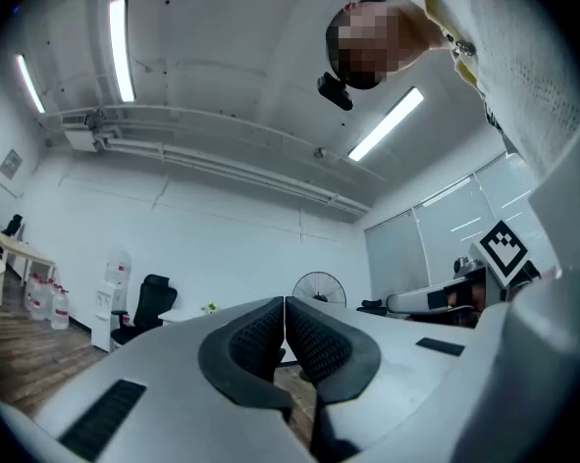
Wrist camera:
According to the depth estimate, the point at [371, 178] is 344 cm from the camera.
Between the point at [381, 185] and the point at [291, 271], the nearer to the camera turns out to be the point at [291, 271].
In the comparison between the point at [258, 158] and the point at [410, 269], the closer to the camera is the point at [410, 269].
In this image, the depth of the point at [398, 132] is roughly 247 cm.
